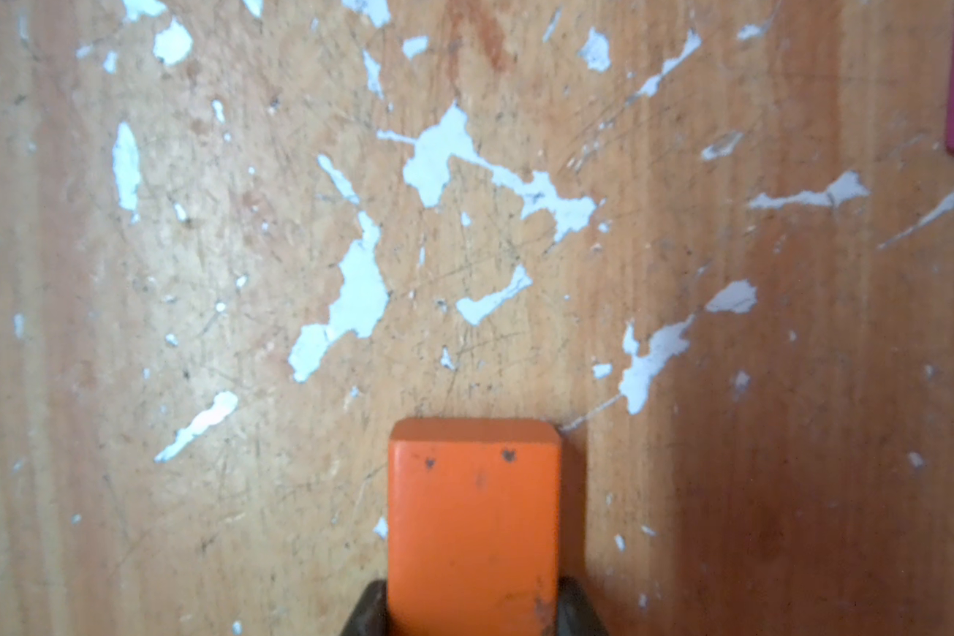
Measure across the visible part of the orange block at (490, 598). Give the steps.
Actual size ≈ 2.8 cm
Edges: (387, 597), (555, 599)
Size in the image = √((555 − 387)² + (599 − 597)²) = 168 px
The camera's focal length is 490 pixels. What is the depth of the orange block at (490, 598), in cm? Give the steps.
Depth = focal length × actual size / size in the image = 490 × 2.8 / 168 = 8.2 cm
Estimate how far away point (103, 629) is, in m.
0.100
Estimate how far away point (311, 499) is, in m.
0.099
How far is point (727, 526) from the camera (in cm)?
10.1
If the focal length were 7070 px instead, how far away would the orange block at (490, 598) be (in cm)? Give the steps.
Depth = focal length × actual size / size in the image = 7070 × 2.8 / 168 = 117.8 cm
